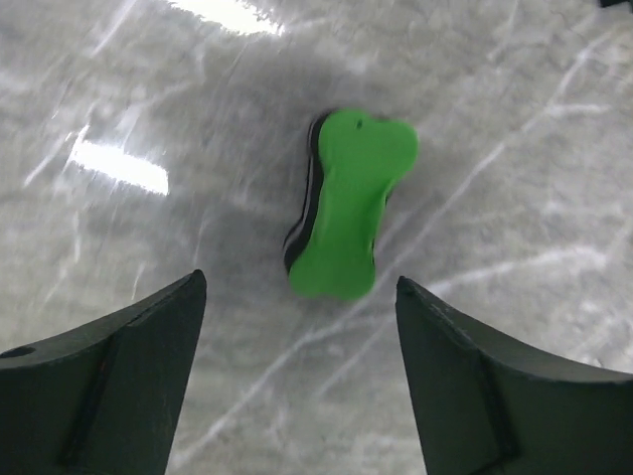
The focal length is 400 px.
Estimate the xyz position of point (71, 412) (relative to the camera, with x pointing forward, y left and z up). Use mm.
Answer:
(68, 43, -30)

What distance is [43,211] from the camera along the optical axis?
151 millimetres

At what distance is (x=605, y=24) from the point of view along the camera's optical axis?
154mm

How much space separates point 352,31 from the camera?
0.467ft

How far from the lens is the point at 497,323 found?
0.20 meters

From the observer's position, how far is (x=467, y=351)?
0.08 metres

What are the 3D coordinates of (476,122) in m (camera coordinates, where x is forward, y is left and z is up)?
(0.162, -0.066, 0.047)

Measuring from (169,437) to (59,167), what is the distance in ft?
0.34

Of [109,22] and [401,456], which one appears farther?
[401,456]

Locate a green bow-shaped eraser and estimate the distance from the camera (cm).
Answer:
(352,200), 14.6 cm

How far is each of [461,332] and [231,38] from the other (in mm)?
121

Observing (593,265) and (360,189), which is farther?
(593,265)

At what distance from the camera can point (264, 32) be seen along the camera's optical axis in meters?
0.14

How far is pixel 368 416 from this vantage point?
21.7 cm

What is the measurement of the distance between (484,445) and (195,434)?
0.566 feet

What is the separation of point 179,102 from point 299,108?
4.4cm

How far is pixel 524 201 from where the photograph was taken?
17.9 cm
